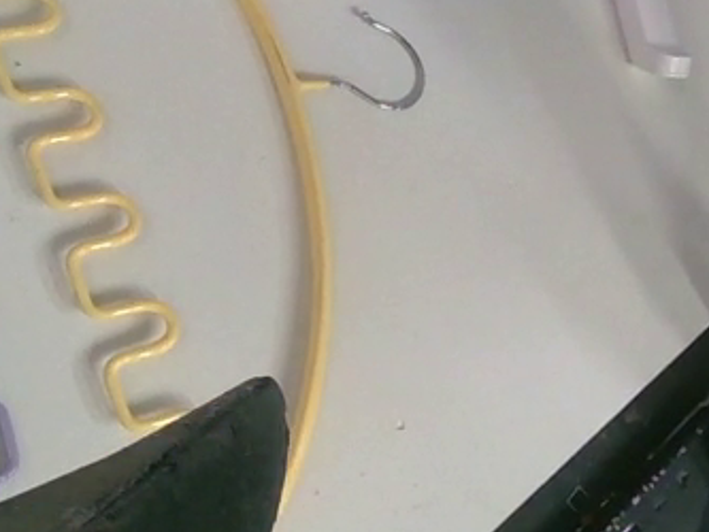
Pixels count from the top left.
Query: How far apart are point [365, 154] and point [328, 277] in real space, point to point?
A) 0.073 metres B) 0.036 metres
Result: A
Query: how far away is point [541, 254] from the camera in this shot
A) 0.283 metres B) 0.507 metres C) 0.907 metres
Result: B
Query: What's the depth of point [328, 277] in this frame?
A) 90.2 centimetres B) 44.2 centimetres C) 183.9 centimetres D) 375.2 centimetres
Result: B
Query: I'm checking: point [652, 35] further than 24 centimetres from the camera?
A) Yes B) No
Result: A
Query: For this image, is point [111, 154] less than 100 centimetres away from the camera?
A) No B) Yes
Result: B
